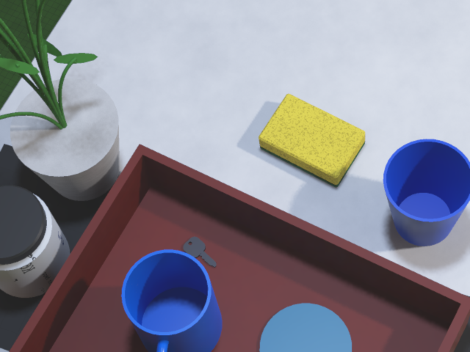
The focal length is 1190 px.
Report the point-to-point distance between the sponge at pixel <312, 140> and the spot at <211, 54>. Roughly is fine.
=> 0.2 metres
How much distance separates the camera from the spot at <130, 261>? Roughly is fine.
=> 1.3 metres
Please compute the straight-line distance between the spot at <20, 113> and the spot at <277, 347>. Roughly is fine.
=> 0.4 metres
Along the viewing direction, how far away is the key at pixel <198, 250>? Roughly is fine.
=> 1.3 metres
